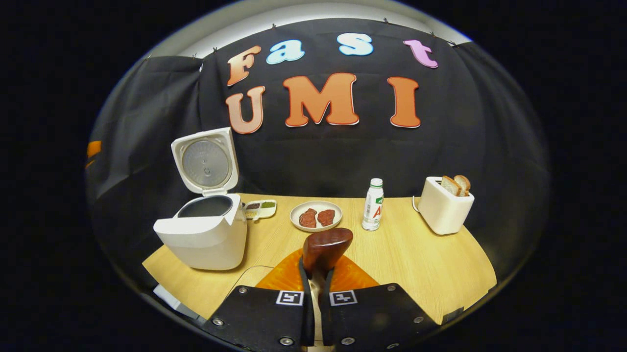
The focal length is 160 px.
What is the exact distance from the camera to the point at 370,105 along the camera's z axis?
0.612 meters

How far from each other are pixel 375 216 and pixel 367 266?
7.28 inches

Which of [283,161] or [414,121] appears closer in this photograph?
[414,121]

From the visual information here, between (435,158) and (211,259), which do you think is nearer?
(211,259)

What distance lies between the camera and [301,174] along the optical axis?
0.830 m

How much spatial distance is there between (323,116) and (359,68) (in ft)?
1.121

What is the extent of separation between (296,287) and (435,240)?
50.3cm

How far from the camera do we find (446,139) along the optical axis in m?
0.570

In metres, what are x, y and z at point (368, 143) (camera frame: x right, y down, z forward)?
(0.250, -0.193, 0.687)

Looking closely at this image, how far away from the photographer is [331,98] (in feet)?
2.092

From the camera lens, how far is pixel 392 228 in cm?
47.3

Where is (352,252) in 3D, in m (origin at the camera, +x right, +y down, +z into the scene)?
(0.107, 0.235, 0.395)

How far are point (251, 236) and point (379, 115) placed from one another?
2.546 feet

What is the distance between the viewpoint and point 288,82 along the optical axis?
0.637 metres

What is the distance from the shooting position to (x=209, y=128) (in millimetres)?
823

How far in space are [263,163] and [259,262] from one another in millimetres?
629

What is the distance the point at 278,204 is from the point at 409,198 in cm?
64.5

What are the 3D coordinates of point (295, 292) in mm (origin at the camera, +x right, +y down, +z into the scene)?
(-11, 74, 68)

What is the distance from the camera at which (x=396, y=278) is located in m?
0.266

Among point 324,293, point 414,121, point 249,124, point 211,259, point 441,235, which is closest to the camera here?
point 324,293

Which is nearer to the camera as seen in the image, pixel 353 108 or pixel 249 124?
pixel 353 108

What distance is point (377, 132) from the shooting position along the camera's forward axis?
65.8 centimetres

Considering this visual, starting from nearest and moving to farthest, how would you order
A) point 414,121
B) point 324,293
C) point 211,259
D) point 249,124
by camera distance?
1. point 324,293
2. point 211,259
3. point 414,121
4. point 249,124
